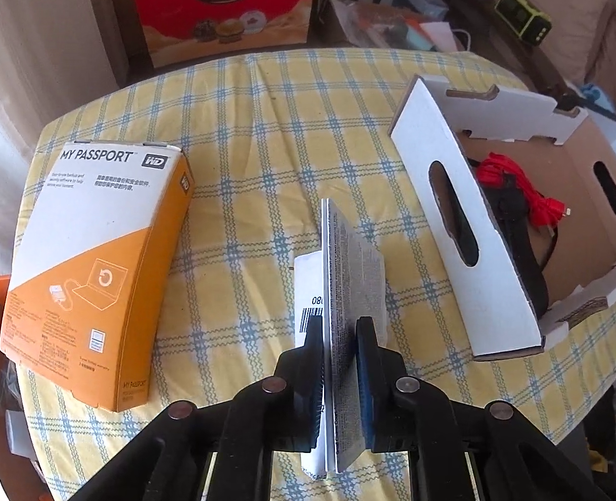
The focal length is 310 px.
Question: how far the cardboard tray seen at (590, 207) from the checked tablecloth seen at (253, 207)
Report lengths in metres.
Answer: 0.344 metres

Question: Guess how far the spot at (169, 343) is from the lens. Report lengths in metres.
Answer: 0.156 metres

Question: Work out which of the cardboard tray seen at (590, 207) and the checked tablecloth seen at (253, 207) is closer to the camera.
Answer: the checked tablecloth

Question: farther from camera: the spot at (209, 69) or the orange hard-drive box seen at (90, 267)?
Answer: the spot at (209, 69)

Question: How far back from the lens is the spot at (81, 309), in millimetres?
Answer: 119 millimetres

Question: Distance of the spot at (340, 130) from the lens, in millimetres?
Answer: 221 millimetres

